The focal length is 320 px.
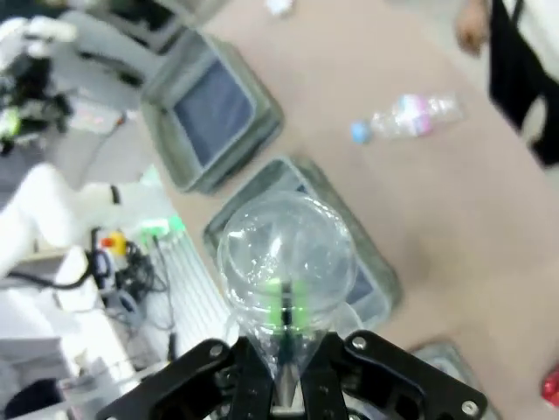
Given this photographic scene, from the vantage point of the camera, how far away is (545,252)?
1.123 feet

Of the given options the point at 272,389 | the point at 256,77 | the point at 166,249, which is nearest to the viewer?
the point at 272,389

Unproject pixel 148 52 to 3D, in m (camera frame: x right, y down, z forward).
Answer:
(-0.814, -1.025, 1.718)

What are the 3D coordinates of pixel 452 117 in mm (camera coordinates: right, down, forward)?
(257, -146, 411)

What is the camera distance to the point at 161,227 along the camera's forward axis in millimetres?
874

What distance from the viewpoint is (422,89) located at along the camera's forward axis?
17.07 inches

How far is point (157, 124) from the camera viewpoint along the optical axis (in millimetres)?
654

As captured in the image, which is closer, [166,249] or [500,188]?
[500,188]

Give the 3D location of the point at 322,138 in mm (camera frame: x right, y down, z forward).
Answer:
(73, -129, 518)

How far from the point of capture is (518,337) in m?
0.358

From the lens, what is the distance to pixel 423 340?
0.436 metres

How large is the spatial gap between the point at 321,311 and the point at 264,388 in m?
0.030

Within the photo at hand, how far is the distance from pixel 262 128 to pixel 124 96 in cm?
179.3

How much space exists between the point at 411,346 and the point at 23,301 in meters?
1.187

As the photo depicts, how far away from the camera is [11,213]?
54.8cm

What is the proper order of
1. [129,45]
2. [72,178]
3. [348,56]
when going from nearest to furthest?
[348,56]
[129,45]
[72,178]

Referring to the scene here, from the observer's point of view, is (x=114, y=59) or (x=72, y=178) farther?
(x=72, y=178)

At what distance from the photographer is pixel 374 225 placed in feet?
1.563

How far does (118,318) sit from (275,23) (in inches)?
39.70

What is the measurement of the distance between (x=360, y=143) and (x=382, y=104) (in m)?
0.073

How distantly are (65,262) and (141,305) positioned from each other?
415 mm

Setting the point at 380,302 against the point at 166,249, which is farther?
the point at 166,249

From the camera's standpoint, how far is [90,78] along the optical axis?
1519 mm
